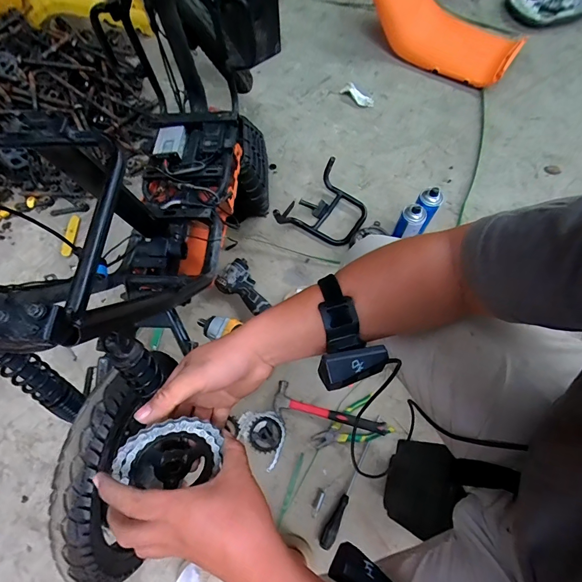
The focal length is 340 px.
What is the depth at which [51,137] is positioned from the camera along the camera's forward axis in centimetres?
40.2

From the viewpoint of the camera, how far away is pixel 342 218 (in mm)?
1010

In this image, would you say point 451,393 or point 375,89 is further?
point 375,89

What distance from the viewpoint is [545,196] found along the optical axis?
100.9cm

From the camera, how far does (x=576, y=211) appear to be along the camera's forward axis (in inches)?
9.87

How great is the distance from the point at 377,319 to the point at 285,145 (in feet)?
2.718

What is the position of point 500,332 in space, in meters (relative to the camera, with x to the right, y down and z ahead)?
(0.243, 0.048, 0.392)

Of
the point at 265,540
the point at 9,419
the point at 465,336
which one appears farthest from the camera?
the point at 9,419

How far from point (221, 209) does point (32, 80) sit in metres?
0.773

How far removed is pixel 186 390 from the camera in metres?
0.309

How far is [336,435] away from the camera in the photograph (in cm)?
80.9

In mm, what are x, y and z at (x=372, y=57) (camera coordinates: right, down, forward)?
(242, -692, 1002)

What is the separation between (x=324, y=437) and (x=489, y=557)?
45.3 cm

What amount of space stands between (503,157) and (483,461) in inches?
36.53

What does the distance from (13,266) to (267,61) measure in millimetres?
1008

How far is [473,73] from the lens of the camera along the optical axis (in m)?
1.286

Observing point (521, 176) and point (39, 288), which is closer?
point (39, 288)

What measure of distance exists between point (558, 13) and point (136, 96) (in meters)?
1.490

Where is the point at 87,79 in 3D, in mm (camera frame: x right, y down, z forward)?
(-629, -652, 1043)

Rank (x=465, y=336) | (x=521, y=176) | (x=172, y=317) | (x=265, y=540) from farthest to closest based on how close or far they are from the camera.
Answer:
(x=521, y=176)
(x=172, y=317)
(x=465, y=336)
(x=265, y=540)

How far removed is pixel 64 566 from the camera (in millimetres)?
455

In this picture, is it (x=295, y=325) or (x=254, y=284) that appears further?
(x=254, y=284)

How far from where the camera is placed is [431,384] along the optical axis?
0.430m
